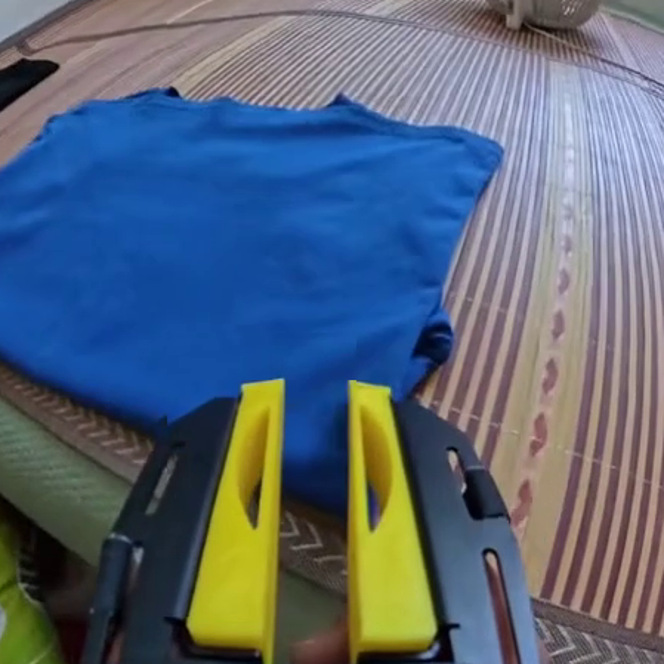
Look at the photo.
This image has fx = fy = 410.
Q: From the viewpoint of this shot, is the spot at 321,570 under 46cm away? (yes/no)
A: yes
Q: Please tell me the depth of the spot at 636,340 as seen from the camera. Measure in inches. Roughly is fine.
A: about 12in
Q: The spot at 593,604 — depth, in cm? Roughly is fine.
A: about 20cm
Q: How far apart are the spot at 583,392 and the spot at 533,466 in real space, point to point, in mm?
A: about 76mm
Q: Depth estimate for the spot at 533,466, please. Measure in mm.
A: about 256mm
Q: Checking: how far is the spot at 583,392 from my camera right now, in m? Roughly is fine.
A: about 0.28m
